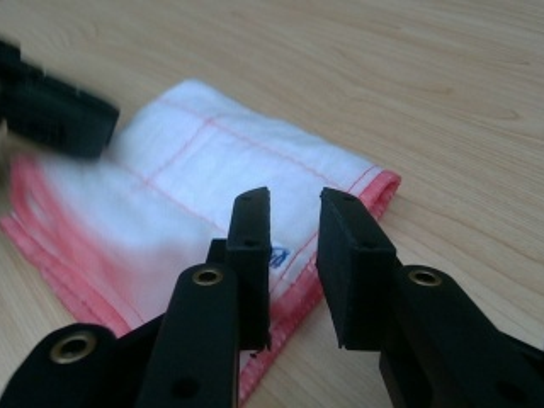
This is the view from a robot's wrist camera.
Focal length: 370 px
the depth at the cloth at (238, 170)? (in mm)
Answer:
Around 172 mm.
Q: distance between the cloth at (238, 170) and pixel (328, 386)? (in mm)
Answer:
approx 97 mm
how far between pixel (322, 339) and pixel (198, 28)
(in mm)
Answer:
Approximately 297 mm.
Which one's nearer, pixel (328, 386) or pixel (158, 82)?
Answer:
Pixel (328, 386) is closer.
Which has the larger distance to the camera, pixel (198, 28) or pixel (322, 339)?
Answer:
Farther: pixel (198, 28)
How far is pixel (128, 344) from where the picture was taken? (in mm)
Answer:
It's about 64 mm away.
